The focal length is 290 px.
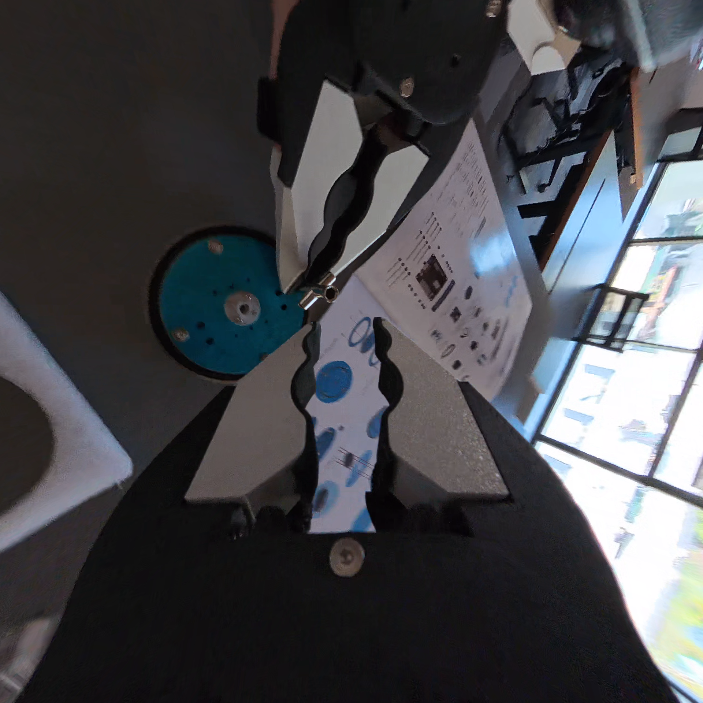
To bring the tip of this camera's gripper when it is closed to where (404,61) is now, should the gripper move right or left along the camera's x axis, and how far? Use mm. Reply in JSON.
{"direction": "right", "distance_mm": 22}

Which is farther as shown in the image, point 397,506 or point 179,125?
point 397,506

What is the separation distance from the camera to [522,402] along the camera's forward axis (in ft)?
9.688

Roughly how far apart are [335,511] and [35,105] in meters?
0.345

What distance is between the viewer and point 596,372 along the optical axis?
3.008 metres

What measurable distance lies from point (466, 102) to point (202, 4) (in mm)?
148

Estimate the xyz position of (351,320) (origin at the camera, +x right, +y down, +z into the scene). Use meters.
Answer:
(0.000, -0.027, 0.256)

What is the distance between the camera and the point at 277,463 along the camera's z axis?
70mm

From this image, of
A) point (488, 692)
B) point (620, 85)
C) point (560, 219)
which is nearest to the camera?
point (488, 692)

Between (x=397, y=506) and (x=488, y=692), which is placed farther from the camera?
(x=397, y=506)

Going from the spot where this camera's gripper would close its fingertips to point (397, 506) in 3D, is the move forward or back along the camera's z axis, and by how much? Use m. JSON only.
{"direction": "forward", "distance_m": 0.171}

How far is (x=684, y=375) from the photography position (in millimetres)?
2574

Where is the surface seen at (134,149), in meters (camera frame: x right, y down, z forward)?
(-0.111, -0.103, 0.150)

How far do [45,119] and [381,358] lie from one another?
0.183 metres

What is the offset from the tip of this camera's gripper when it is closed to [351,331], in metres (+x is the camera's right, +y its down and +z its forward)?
(0.002, -0.004, 0.106)

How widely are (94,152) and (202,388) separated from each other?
0.135 meters

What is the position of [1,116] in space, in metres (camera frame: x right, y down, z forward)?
(-0.147, -0.099, 0.124)

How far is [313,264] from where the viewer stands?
0.179 meters

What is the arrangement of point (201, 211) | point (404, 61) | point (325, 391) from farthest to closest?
point (325, 391)
point (201, 211)
point (404, 61)

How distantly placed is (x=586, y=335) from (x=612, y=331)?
0.461 ft

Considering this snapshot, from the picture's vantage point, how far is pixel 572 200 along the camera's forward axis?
4.683 feet

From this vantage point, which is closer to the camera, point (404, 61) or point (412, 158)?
point (404, 61)

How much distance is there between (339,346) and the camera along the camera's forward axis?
0.255m

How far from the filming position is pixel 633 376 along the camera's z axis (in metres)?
2.806

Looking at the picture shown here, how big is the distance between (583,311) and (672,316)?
6.092 feet

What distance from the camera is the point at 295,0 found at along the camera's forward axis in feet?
0.355

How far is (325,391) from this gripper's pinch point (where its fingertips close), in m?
0.117
